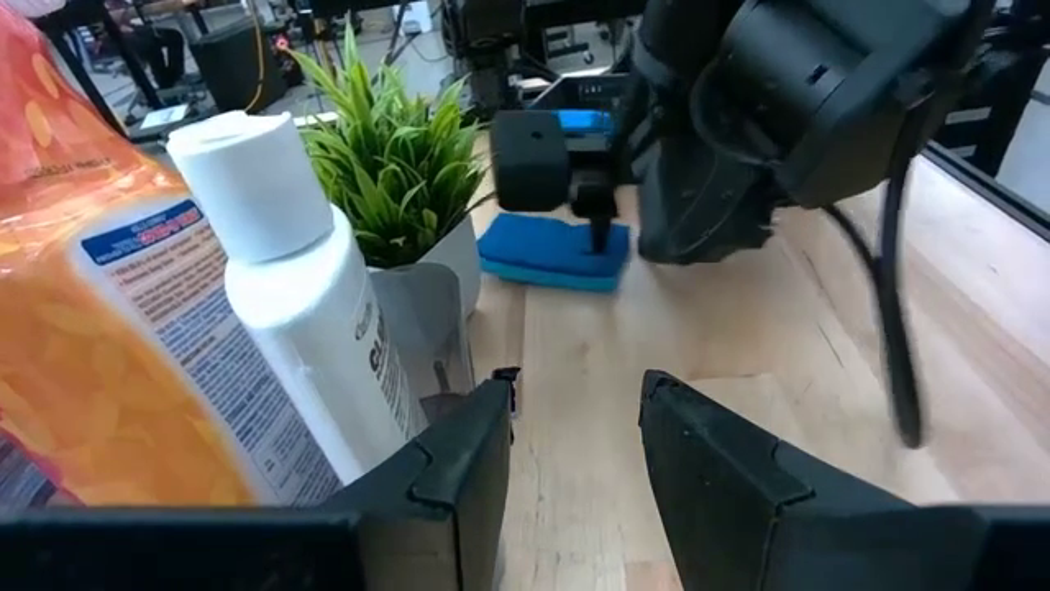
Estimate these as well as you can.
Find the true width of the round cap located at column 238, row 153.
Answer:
2.5 centimetres
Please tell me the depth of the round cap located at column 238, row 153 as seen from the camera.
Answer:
11.0 centimetres
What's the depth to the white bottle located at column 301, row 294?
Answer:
11.7 centimetres
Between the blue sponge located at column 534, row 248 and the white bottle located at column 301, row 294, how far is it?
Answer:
26.6 centimetres
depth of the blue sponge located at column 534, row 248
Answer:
37.5 centimetres
